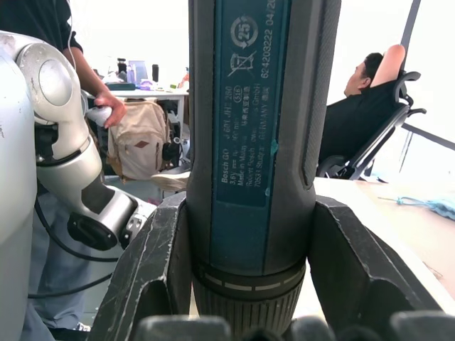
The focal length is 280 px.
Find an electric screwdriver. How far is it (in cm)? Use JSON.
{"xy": [261, 60], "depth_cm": 6.0}
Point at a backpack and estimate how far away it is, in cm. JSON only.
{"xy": [136, 141], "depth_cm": 124.7}
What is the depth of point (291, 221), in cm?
7.4
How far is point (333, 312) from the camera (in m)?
0.070
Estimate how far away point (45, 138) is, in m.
0.264
